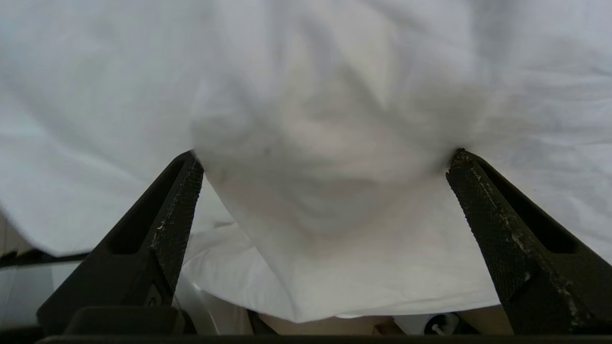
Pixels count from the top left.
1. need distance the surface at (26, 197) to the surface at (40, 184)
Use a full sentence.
The 3D distance between the surface at (26, 197) and the surface at (40, 184) comes to 1.5 centimetres.
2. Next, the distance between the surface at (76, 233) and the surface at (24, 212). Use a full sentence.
The distance separating the surface at (76, 233) and the surface at (24, 212) is roughly 3.0 centimetres.
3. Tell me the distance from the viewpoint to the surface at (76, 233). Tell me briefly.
The surface at (76, 233) is at a depth of 19.3 centimetres.
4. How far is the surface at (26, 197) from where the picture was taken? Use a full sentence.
The distance between the lens and the surface at (26, 197) is 18.1 centimetres.
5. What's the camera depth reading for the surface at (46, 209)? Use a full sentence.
The camera is separated from the surface at (46, 209) by 18.5 centimetres.
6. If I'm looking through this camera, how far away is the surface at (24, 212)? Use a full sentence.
Judging by eye, the surface at (24, 212) is 18.6 centimetres from the camera.
